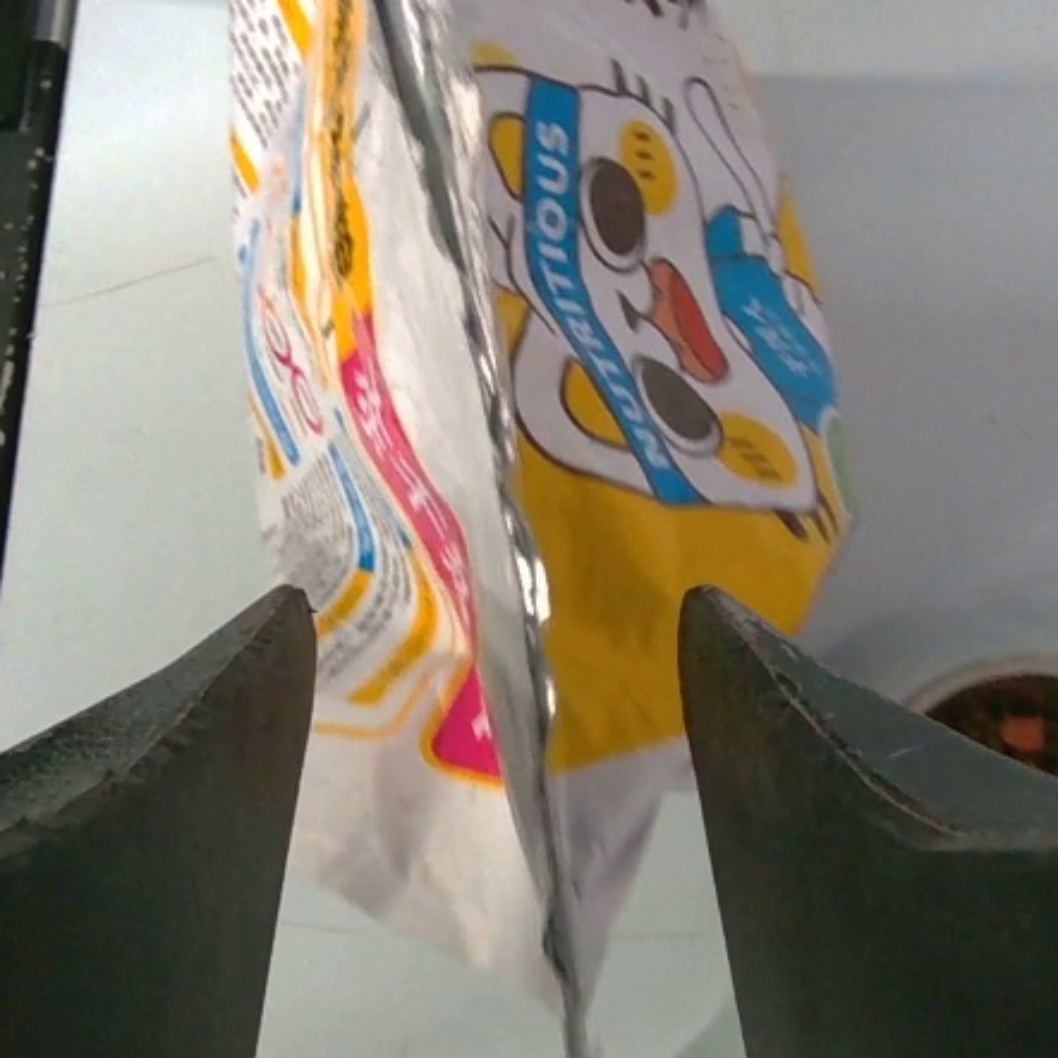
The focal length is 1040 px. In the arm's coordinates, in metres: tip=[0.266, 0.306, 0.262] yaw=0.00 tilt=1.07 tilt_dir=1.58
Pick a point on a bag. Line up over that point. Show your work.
Bag: at (542, 365)
Spot straight below the gripper: (496, 616)
Offset right in the image ~ 0.009 m
Offset up in the image ~ 0.047 m
Image right, in the arm's axes = (cos(yaw), sin(yaw)) = (cos(0.00), sin(0.00)) = (1.000, 0.000)
Image up, in the arm's axes = (-sin(yaw), cos(yaw)) = (0.000, 1.000)
Move = offset right * image right + offset up * image up = 0.009 * (1.000, 0.000) + 0.047 * (0.000, 1.000) = (0.009, 0.047) m
New position = tip + move = (0.266, 0.306) + (0.009, 0.047) = (0.275, 0.353) m
Length of the move = sqrt(0.009**2 + 0.047**2) = 0.048 m
Lined up to begin with (within 0.02 m)? 0.048 >= 0.02, so no
